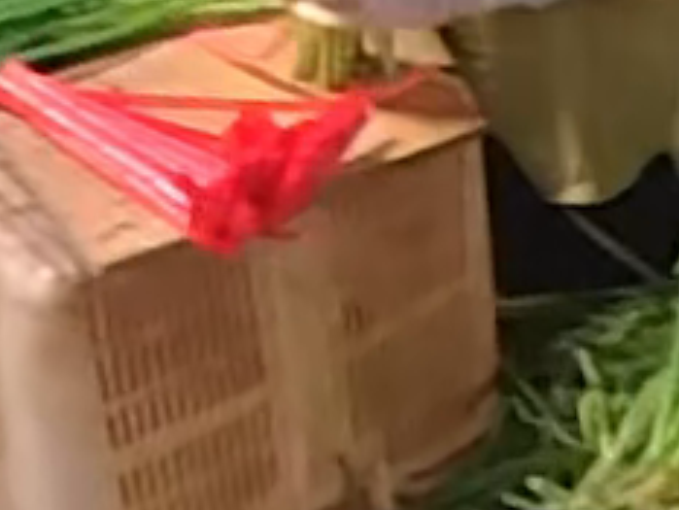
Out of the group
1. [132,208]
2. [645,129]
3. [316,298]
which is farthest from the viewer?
[645,129]

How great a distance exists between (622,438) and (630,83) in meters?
0.53

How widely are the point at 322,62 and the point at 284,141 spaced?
0.647ft

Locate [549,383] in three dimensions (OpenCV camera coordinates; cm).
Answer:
(17.3, 10.5, 144.0)

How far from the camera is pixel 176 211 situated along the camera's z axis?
1.12m

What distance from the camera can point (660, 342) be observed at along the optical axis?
145.7 centimetres

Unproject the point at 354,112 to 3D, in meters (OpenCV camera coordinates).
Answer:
(0.009, -0.093, 1.121)

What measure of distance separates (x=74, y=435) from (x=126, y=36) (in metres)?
0.31

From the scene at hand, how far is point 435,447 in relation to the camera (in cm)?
138.9

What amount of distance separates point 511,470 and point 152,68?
17.46 inches

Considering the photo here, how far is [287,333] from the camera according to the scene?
124.7cm

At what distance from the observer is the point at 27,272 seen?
114.2cm

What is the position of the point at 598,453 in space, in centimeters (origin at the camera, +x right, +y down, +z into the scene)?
(13.8, 10.5, 93.3)

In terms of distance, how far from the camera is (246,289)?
47.32 inches

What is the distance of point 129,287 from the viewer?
1.13m

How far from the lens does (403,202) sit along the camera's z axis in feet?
4.15

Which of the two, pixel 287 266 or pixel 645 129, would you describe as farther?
pixel 645 129

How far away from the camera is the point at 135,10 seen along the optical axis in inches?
51.49

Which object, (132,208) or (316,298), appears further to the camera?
(316,298)

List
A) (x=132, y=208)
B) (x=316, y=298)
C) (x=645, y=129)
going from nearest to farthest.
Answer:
(x=132, y=208) → (x=316, y=298) → (x=645, y=129)

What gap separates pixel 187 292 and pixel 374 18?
229 mm

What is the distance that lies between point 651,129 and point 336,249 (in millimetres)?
348
